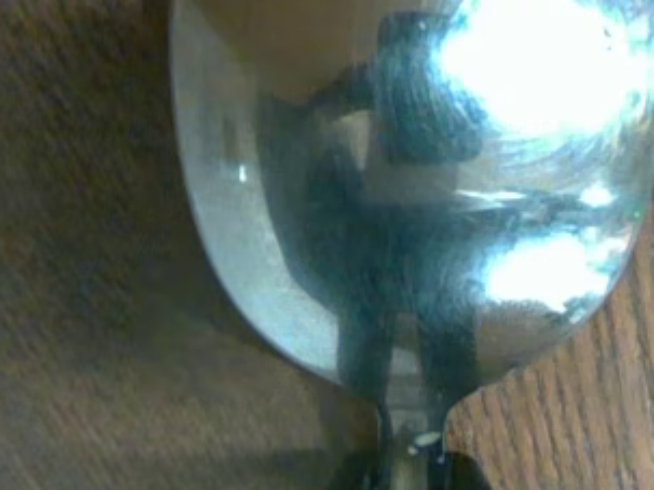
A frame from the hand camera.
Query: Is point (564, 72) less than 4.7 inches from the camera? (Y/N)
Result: Y
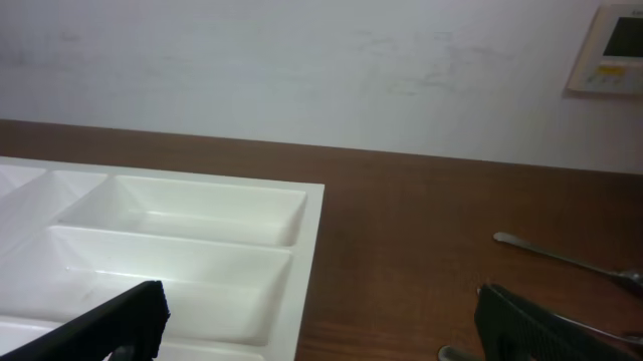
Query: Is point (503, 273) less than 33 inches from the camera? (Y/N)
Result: Y
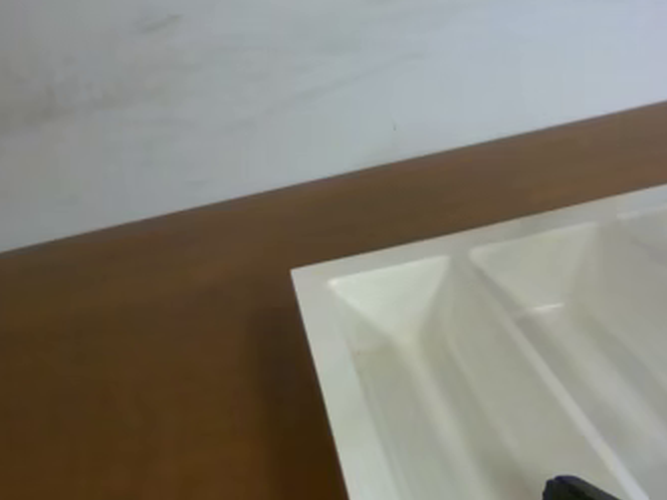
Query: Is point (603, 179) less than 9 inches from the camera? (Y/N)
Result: N
